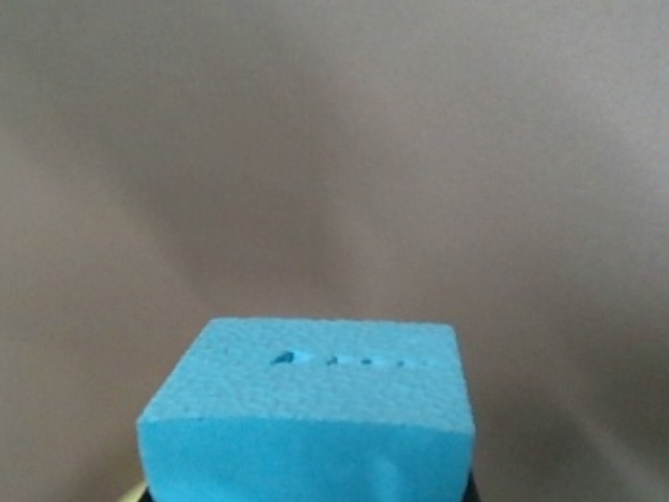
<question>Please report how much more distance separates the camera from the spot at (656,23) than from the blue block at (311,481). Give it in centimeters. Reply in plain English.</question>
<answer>Something like 12.3 centimetres.</answer>
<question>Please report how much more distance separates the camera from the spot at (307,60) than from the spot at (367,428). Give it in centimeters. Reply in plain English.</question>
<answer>Something like 15.8 centimetres.</answer>
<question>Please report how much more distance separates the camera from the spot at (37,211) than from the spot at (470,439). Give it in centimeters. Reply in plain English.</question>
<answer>Something like 20.5 centimetres.</answer>
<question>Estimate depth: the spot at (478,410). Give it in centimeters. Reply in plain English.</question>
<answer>Depth: 31.0 centimetres.</answer>
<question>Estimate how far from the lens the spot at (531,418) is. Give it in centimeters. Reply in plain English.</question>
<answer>Looks like 30.5 centimetres.</answer>
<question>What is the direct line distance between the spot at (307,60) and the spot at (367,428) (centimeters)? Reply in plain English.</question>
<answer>Around 18.9 centimetres, point to point.</answer>
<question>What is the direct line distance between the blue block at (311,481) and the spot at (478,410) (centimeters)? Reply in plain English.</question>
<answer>Straight line: 19.3 centimetres.</answer>
